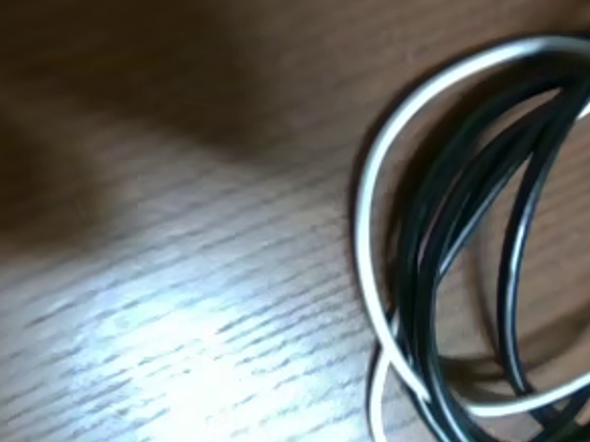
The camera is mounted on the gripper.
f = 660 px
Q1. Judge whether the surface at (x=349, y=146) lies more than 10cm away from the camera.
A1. Yep.

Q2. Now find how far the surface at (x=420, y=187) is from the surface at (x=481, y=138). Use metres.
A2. Roughly 0.02m.

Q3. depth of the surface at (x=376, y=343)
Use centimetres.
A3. I'd say 16cm.

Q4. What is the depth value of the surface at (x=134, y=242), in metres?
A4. It's roughly 0.13m from the lens.

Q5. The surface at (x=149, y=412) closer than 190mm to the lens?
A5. Yep.

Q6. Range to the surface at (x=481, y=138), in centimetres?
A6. The depth is 14cm.

